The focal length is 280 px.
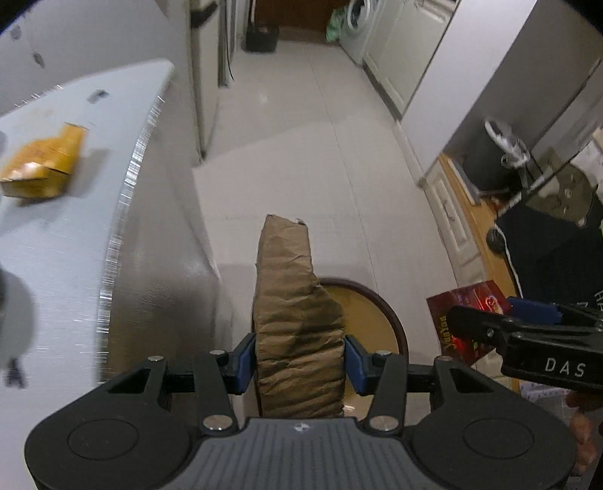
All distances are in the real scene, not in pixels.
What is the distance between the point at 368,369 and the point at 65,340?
0.192m

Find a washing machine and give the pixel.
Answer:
[358, 22]

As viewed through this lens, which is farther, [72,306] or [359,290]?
[359,290]

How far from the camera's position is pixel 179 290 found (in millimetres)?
332

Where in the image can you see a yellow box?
(45, 166)

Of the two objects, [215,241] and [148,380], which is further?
[215,241]

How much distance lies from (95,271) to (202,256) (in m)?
0.310

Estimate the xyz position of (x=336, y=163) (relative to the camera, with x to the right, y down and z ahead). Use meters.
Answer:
(0.174, -0.539, 1.272)

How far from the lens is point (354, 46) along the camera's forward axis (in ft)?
5.775

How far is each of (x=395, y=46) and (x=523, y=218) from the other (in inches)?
53.21

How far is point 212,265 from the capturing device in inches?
21.94

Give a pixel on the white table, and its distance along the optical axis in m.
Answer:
(75, 264), 0.161 m

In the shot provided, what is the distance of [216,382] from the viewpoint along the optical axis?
0.263ft

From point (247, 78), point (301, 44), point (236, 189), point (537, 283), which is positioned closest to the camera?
point (537, 283)

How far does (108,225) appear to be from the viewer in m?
0.178

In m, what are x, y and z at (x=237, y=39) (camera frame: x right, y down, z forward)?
(-0.515, -1.947, 1.668)

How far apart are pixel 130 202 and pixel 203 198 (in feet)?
3.158

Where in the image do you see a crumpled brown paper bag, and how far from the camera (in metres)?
(297,313), 0.126 metres

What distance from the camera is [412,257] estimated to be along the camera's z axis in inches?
44.51

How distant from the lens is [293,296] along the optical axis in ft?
0.416

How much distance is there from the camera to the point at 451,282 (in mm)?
1113

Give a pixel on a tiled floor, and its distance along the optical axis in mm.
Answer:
(301, 132), 1329 mm
